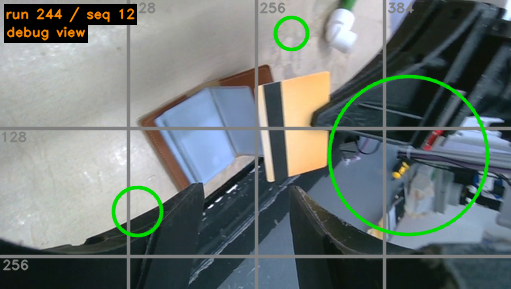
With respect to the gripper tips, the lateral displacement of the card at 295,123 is 35 mm to the right.
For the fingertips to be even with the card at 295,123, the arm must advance 59 mm.
